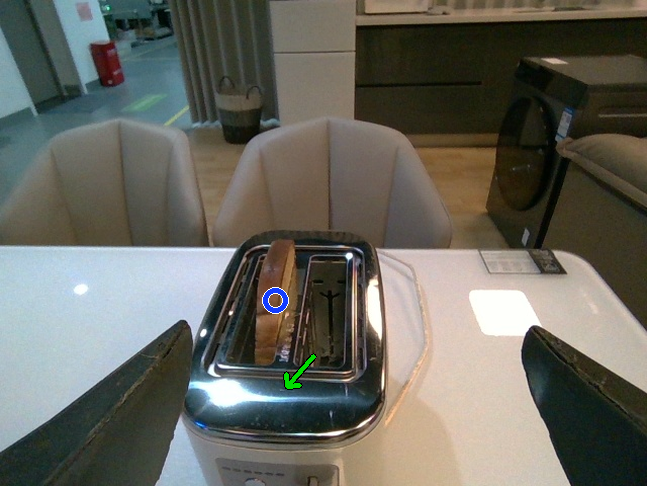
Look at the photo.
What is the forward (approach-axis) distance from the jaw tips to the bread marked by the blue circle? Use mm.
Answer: 180 mm.
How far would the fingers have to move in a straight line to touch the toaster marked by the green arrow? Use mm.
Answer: 200 mm.
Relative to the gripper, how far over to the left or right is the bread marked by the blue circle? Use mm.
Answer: 47 mm left.
